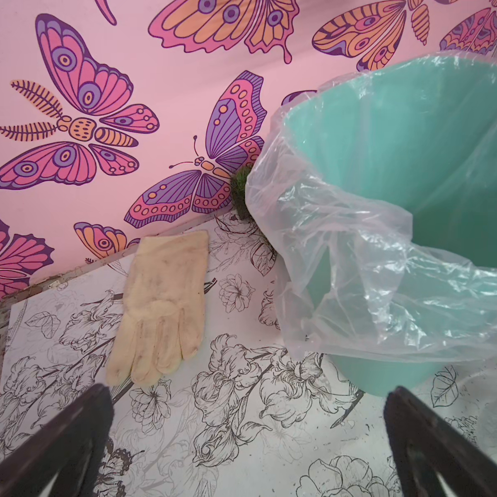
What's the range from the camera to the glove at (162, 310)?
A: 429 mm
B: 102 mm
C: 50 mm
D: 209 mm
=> A
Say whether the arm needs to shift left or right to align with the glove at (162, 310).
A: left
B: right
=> A
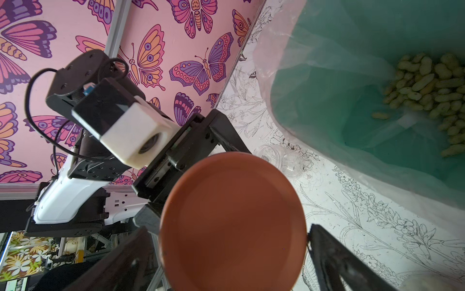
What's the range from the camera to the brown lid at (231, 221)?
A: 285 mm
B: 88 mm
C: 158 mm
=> B
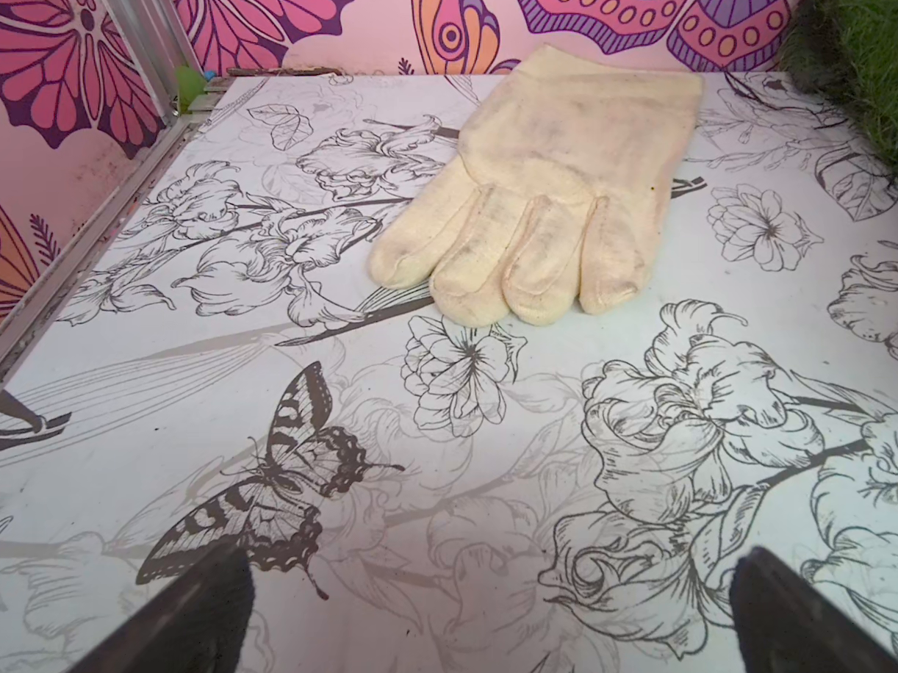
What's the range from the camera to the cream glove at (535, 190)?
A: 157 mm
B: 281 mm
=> B
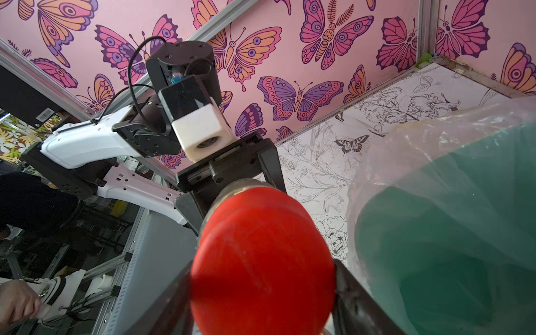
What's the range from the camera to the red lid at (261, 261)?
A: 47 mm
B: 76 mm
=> B
